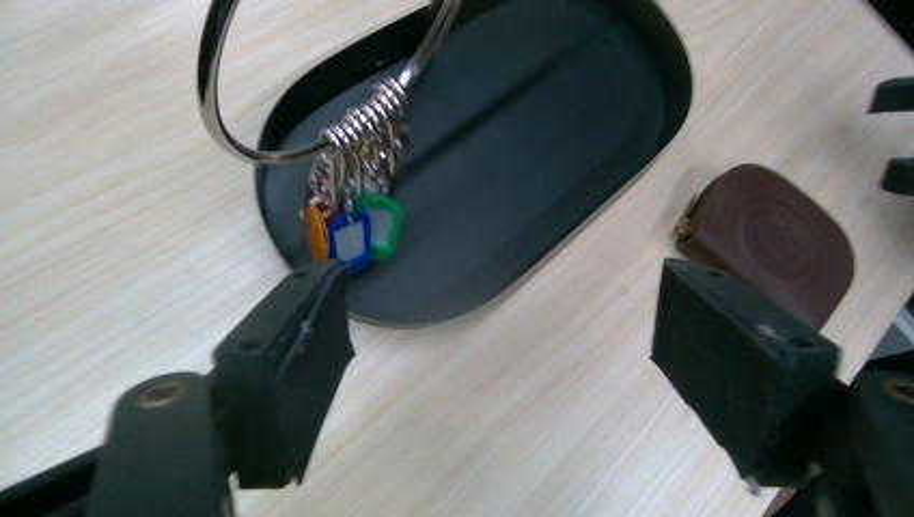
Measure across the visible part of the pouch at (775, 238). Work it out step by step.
True size ~ 11.0 cm
Edge pixels: (699, 195), (851, 281)
Size in pixels = sqrt((851 - 699)**2 + (281 - 195)**2) = 175 px
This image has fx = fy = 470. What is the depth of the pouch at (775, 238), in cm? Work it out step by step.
Depth = focal length * true size / size in pixels = 470 * 11.0 / 175 = 29.5 cm
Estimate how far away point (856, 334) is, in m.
0.322
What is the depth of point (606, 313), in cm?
28.1
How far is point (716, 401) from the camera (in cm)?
8.1
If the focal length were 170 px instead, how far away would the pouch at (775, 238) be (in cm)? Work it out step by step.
Depth = focal length * true size / size in pixels = 170 * 11.0 / 175 = 10.7 cm
